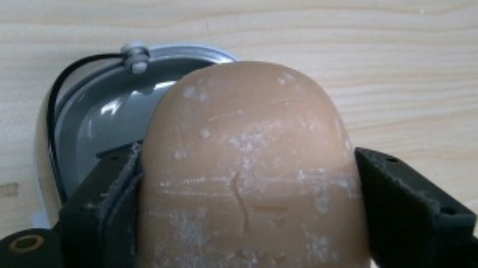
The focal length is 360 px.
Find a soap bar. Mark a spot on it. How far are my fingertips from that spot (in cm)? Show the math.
Where the fingertips would meet: at (249, 171), depth ≈ 11.2 cm
Soap bar: at (253, 253), depth ≈ 7.4 cm
Ahead = object depth - fingertip depth = 7.4 - 11.2 = -3.8 cm
Right of the fingertips ≈ -0.3 cm
Down from the fingertips ≈ 1.5 cm
Total distance = √(ahead² + right² + down²) = √((-3.8)² + (-0.3)² + 1.5²) = 4.1 cm
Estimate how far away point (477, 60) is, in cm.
27.0
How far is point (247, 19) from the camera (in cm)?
20.6
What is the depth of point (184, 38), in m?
0.190
